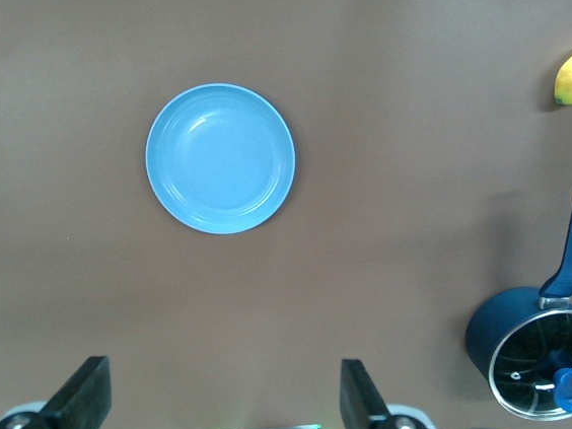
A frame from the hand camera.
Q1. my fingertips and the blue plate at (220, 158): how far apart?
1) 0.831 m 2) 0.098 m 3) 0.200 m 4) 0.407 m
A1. 4

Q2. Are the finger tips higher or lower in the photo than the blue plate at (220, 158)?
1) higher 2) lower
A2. 2

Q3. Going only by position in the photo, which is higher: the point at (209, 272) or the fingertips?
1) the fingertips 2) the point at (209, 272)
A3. 2

